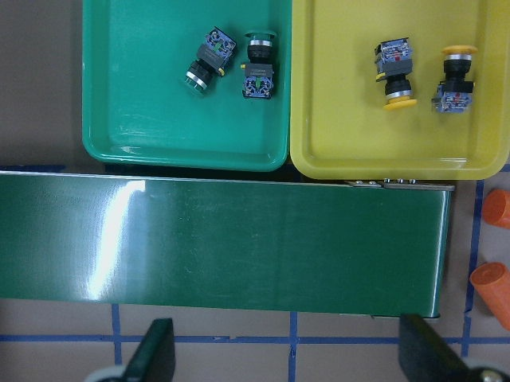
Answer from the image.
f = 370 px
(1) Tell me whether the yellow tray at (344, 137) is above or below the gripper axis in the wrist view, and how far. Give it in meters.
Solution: 0.091 m up.
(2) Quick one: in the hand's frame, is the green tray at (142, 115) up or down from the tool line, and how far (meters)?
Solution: 0.118 m up.
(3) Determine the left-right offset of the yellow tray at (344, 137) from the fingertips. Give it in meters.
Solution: 0.098 m to the right.
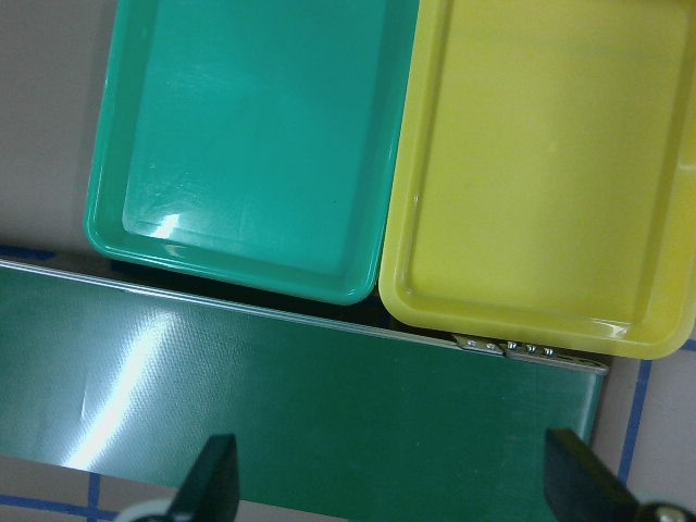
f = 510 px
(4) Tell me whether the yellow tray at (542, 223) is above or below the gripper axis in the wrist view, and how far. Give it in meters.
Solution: 0.059 m up.
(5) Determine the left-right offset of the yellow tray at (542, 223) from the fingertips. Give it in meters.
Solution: 0.153 m to the right.
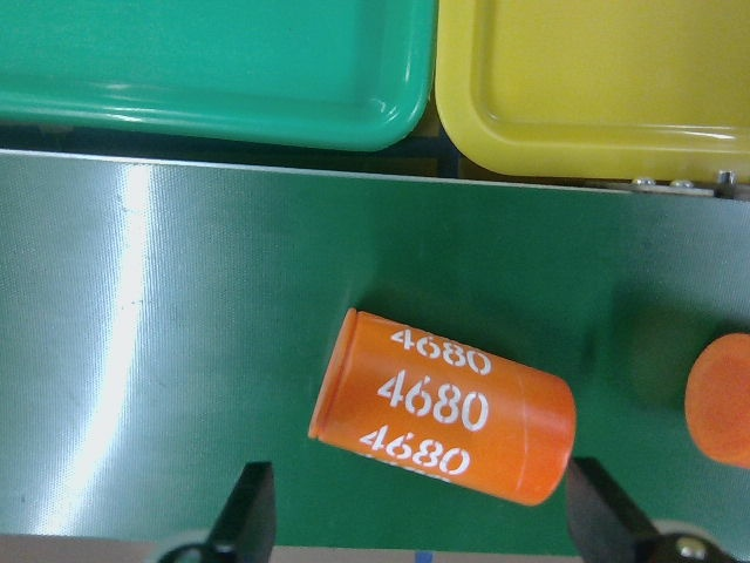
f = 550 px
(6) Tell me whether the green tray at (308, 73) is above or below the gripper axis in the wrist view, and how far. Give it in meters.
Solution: 0.141 m up.
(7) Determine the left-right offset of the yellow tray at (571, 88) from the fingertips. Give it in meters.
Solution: 0.077 m to the right.
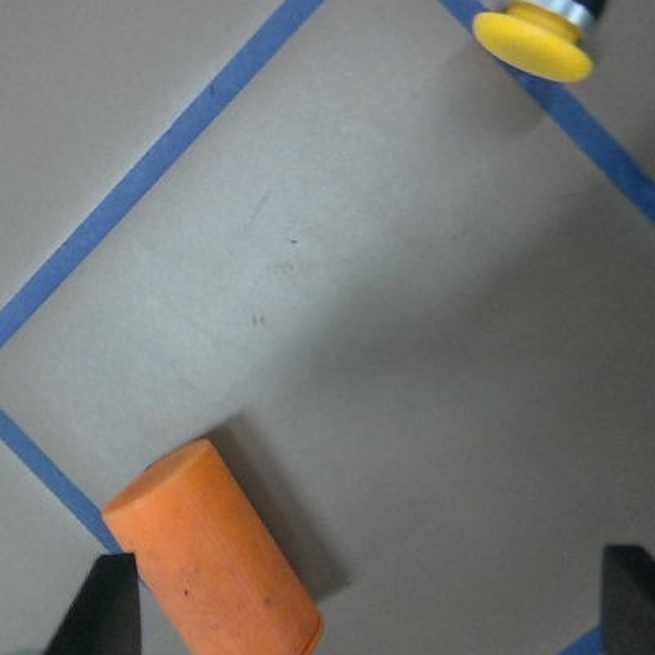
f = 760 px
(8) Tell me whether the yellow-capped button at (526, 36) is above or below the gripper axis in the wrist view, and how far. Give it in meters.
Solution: 0.124 m up.
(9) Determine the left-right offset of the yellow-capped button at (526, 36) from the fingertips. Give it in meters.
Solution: 0.051 m to the right.
